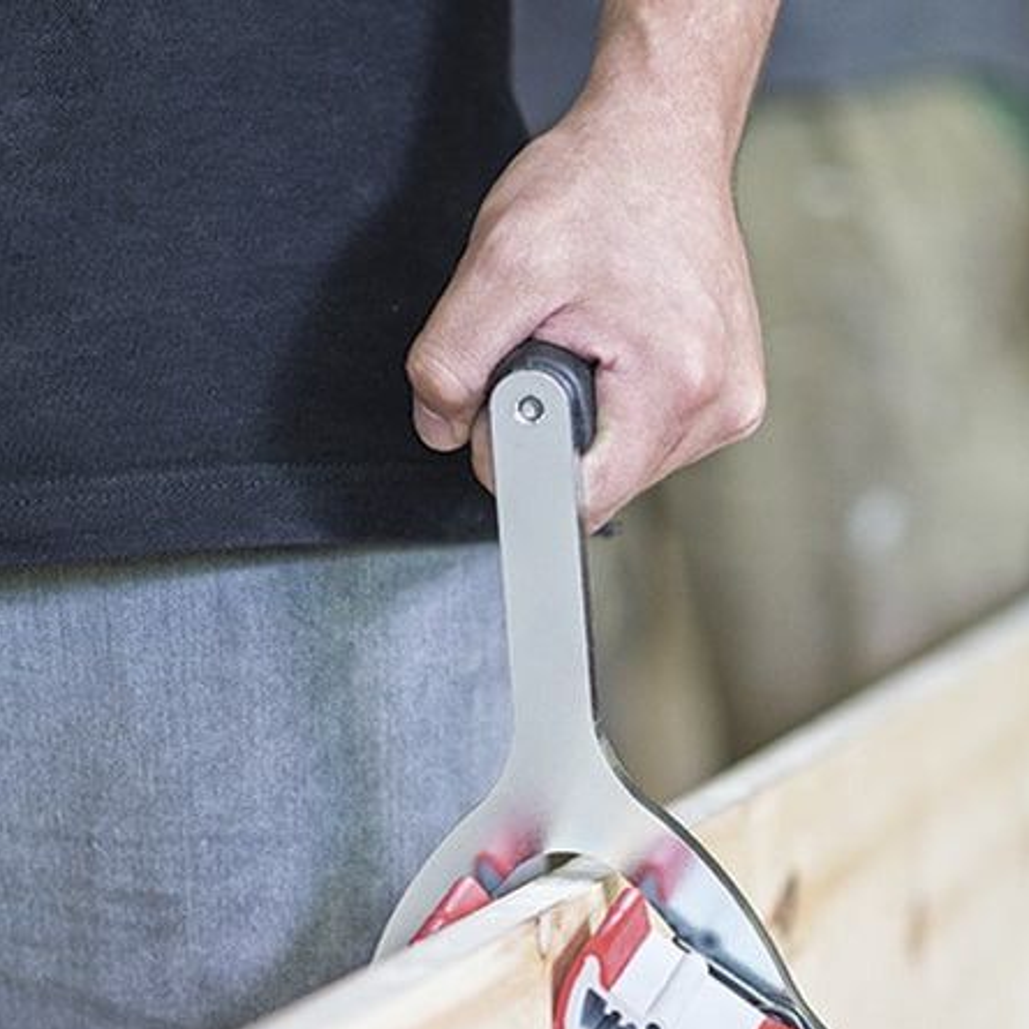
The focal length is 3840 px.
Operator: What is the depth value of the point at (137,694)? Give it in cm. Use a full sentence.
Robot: The camera is separated from the point at (137,694) by 133.3 centimeters.
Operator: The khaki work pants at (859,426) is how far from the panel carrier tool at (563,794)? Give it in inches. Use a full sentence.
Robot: Taking depth into account, the panel carrier tool at (563,794) and the khaki work pants at (859,426) are 34.9 inches apart.
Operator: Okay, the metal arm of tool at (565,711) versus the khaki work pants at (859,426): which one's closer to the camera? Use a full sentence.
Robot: Out of the metal arm of tool at (565,711) and the khaki work pants at (859,426), closest to the camera is the metal arm of tool.
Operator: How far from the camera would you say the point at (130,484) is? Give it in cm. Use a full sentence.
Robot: From the lens, the point at (130,484) is about 129.7 centimeters away.
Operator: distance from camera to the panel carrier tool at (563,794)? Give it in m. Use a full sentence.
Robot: From where the picture was taken, the panel carrier tool at (563,794) is about 1.277 meters away.
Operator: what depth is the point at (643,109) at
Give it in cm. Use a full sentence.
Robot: The point at (643,109) lies at roughly 129.0 centimeters from the camera.
